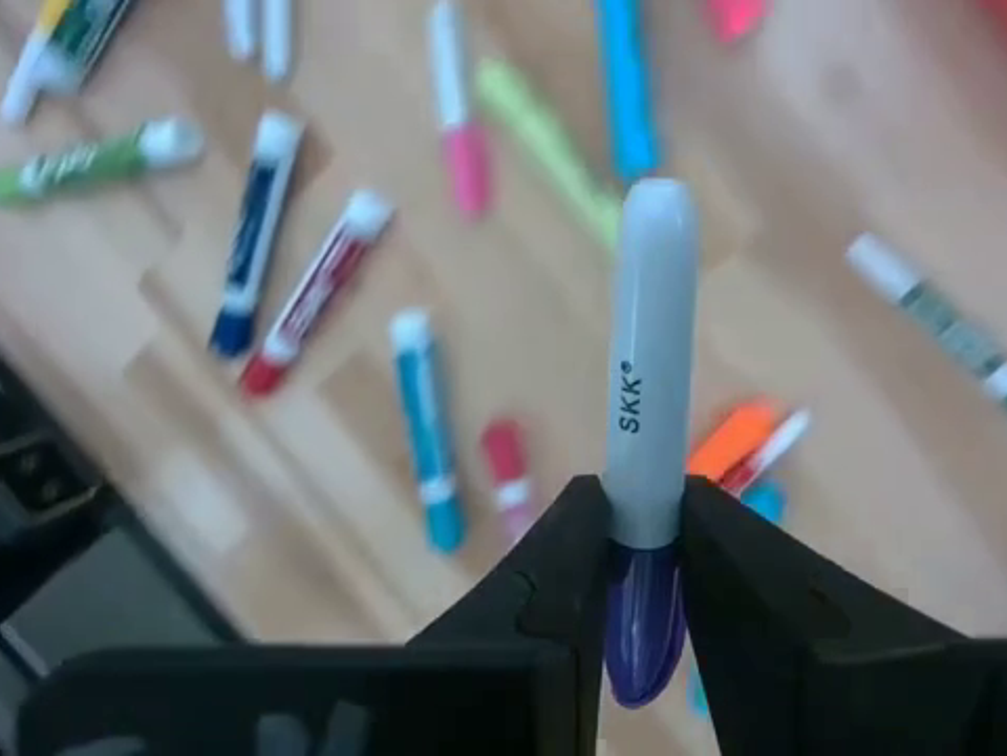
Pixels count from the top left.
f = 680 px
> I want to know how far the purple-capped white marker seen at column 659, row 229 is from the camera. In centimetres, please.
About 8.2 centimetres.
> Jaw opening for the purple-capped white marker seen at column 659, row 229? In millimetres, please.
About 11 millimetres.
